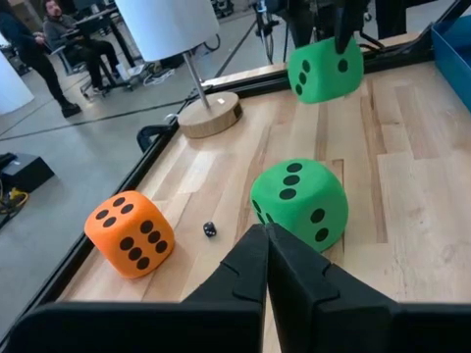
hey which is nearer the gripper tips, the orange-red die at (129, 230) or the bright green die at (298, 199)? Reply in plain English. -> Closer one's the bright green die.
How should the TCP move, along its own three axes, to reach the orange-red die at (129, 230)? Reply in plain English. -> Go 0.135 m left, 0.124 m down and 0.224 m forward.
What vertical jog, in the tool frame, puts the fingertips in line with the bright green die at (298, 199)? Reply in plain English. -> Shift 0.066 m down.
